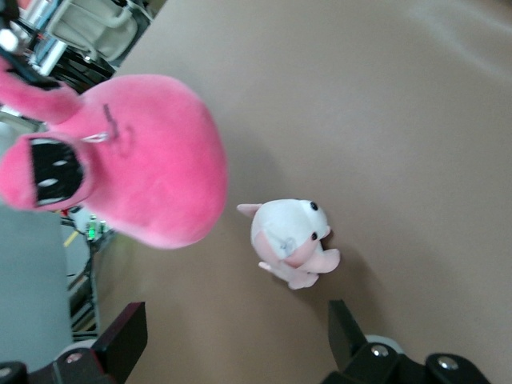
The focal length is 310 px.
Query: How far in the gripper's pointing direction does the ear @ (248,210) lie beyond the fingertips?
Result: Approximately 325 millimetres.
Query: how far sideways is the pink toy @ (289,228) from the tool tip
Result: 56 millimetres to the right, more or less.
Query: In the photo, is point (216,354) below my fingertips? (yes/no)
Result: Yes.
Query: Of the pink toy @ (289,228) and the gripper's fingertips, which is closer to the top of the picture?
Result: The pink toy @ (289,228) is closer to the top edge than the gripper's fingertips.
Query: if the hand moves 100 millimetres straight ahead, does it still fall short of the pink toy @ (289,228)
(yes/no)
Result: Yes
